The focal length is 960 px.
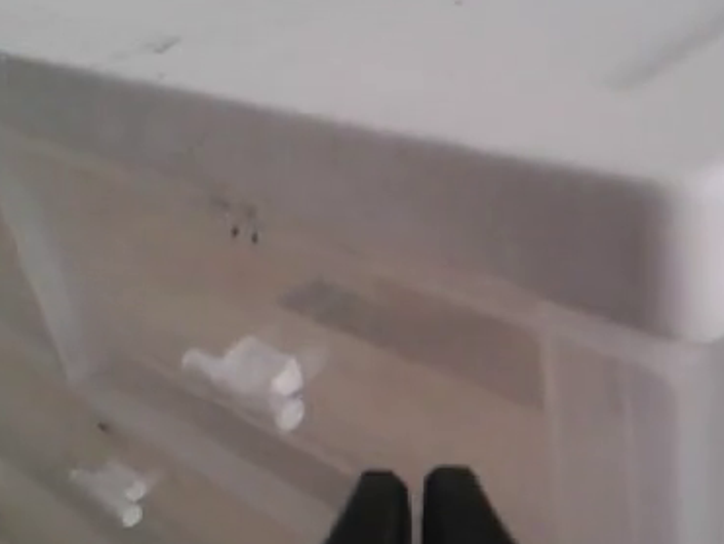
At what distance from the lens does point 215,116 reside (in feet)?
0.475

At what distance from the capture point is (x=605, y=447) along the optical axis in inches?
4.87

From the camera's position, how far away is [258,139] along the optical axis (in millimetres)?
140

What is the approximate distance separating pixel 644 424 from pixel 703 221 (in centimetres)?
3.2

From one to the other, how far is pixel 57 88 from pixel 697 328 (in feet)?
0.405

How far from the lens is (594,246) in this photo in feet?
0.339

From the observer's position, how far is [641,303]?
0.102m

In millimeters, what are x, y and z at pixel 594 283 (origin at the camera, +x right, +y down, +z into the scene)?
(26, 1, 105)

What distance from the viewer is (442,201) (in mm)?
118

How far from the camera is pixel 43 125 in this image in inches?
7.38

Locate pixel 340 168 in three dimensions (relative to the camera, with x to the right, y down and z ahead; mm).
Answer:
(-3, -14, 129)

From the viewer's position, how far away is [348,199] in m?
0.131

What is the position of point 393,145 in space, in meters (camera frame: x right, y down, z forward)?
(0.004, -0.016, 0.120)

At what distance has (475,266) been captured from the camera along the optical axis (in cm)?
11.9
